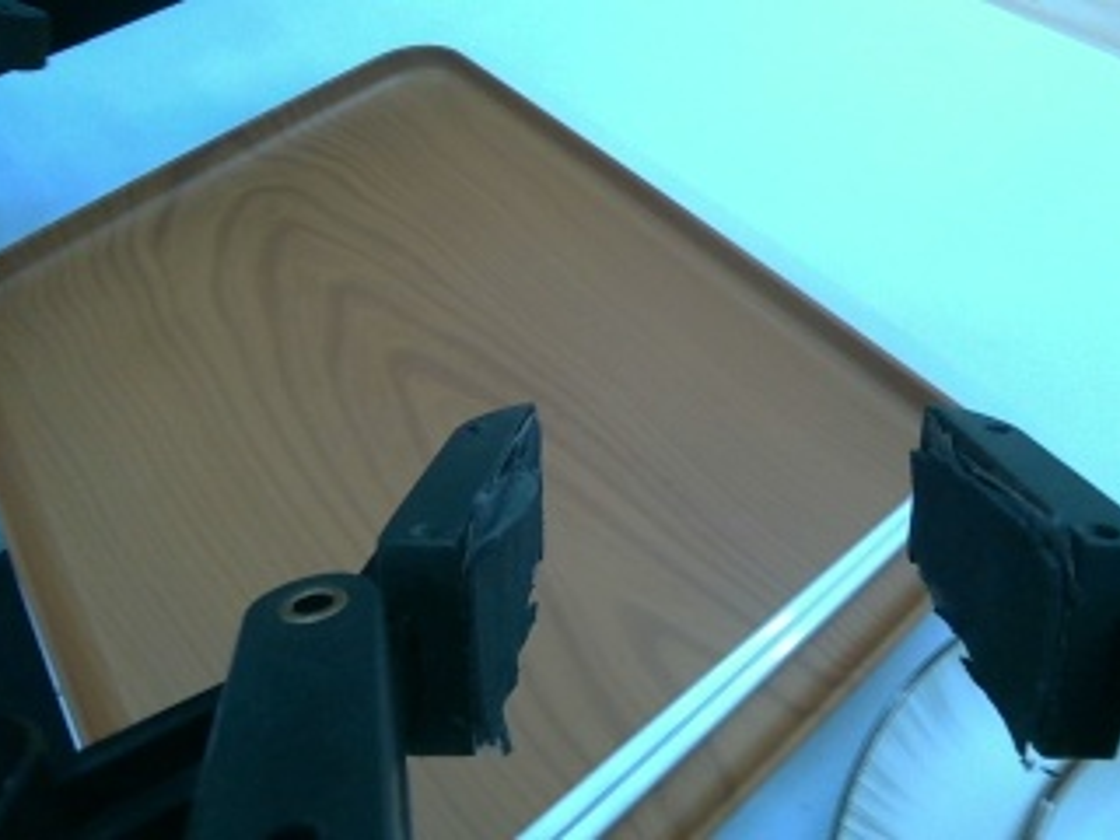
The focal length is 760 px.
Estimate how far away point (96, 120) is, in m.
0.408
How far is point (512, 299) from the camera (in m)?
0.305
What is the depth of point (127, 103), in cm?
41.6
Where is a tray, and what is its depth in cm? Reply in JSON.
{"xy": [393, 267], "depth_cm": 32.1}
